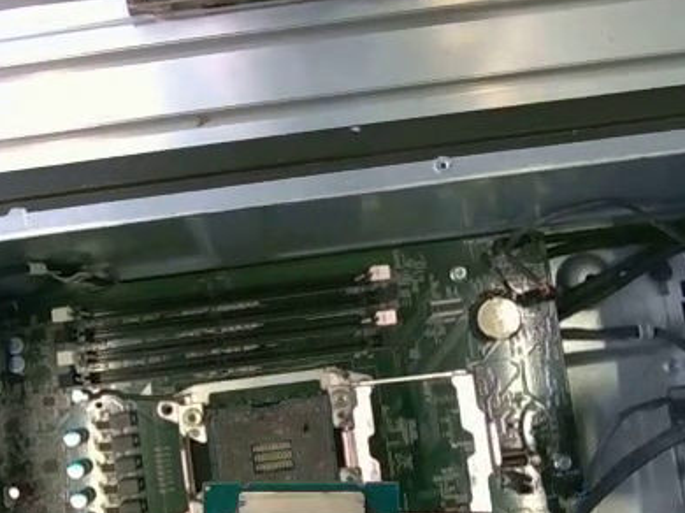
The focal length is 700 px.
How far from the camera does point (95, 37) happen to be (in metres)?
0.37

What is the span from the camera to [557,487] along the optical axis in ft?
1.08

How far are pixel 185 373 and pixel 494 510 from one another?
0.16 metres

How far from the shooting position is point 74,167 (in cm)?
18.3

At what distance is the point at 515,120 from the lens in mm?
197

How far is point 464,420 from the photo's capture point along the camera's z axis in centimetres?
32.8

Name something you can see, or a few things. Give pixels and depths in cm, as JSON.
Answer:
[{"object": "cover", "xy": [475, 436], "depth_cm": 32.9}]

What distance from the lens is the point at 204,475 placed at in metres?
0.31

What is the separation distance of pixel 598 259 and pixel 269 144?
0.762ft

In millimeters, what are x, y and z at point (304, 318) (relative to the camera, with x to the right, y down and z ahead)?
(-18, 30, 330)

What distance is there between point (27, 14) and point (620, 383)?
0.36 m

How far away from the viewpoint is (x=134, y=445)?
0.31 m

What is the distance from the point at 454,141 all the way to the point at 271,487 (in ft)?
0.34

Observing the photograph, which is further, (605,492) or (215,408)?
(215,408)

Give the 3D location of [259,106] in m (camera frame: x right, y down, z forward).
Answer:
(-0.045, -0.079, 0.374)

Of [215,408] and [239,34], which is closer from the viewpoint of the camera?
[215,408]

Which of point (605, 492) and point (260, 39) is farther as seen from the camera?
point (260, 39)

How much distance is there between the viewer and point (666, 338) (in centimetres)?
35.6
